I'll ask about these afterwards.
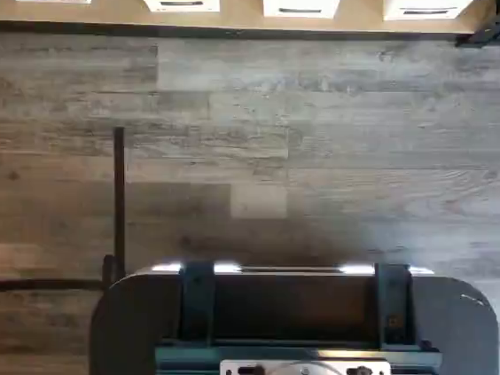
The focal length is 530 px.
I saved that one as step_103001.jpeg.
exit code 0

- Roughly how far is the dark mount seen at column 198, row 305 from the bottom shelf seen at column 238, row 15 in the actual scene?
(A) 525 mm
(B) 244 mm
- (A)
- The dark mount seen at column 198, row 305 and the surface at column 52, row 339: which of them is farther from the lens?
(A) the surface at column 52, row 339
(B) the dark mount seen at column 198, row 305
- (A)
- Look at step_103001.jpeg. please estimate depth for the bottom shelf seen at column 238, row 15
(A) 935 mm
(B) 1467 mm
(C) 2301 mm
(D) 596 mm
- (A)
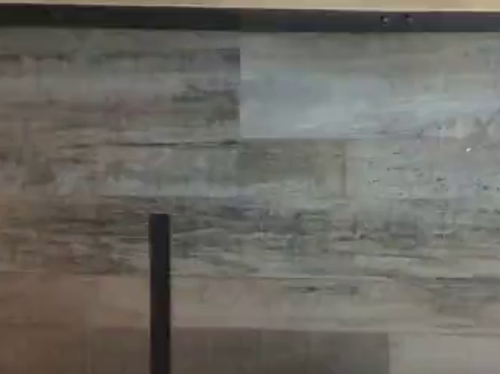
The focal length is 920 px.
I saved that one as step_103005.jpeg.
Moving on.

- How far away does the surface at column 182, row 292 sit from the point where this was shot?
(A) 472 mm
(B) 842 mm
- (B)
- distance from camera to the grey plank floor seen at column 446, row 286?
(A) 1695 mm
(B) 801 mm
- (B)
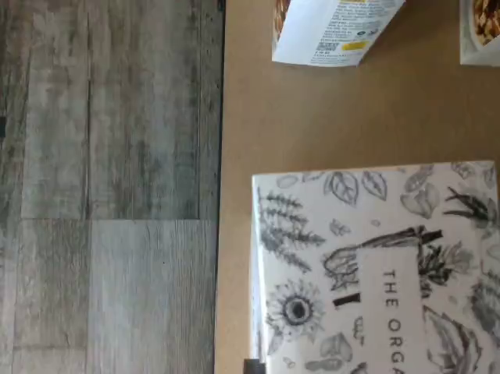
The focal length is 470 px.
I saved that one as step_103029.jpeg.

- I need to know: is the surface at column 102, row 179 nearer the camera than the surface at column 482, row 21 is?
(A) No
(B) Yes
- (A)
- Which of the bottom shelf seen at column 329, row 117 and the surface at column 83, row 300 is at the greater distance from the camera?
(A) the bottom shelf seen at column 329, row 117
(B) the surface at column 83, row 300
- (B)
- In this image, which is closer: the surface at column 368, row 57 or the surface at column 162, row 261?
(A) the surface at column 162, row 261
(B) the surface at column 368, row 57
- (B)
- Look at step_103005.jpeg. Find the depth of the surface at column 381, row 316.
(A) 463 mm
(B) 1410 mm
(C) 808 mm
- (C)
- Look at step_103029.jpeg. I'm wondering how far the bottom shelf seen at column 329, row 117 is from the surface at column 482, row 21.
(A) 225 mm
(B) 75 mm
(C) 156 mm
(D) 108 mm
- (D)
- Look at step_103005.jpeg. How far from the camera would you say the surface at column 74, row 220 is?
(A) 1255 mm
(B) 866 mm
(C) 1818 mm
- (B)
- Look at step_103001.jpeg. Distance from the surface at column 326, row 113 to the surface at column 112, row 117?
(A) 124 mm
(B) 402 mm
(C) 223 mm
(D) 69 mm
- (B)
